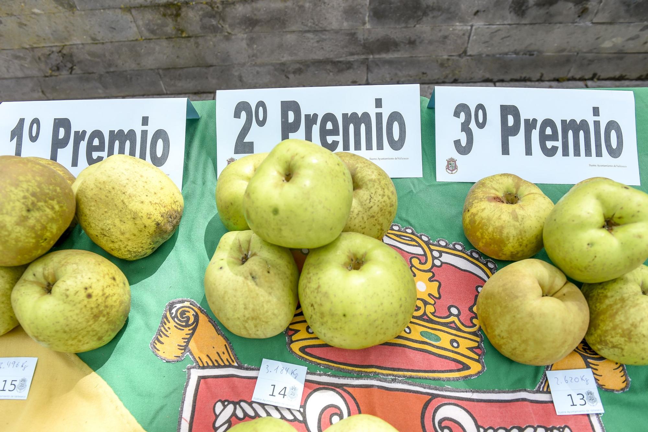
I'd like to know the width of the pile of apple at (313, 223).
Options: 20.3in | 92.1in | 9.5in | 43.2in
9.5in
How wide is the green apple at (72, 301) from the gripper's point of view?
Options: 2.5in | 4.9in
4.9in
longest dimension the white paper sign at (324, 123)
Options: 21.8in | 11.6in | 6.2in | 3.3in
11.6in
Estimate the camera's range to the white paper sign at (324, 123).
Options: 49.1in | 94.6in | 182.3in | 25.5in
25.5in
